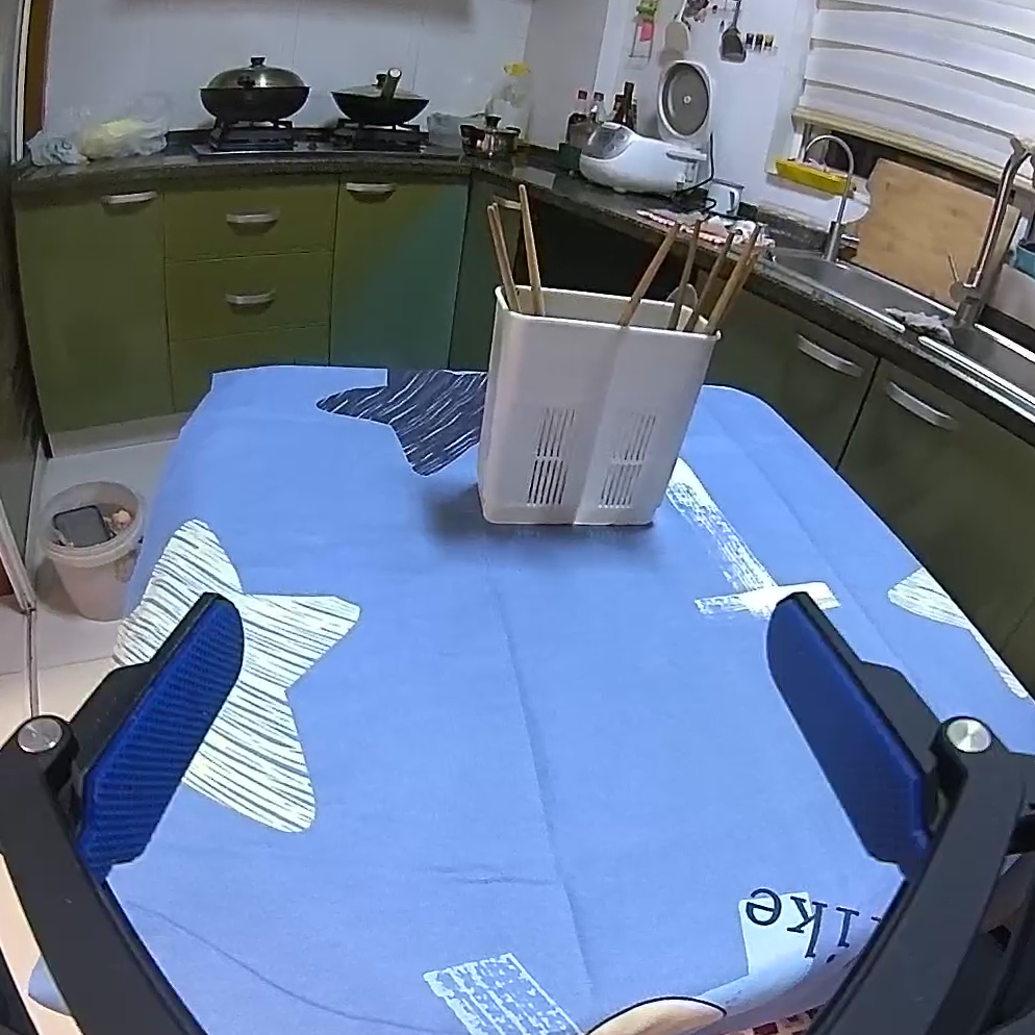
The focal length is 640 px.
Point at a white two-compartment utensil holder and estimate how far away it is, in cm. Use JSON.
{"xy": [592, 397], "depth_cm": 40.8}
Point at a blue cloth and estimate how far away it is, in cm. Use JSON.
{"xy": [563, 810], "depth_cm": 26.3}
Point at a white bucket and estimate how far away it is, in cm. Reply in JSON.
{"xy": [95, 576], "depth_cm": 103.8}
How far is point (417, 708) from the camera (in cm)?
30.7
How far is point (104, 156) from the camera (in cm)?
137.6
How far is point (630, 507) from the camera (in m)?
0.46
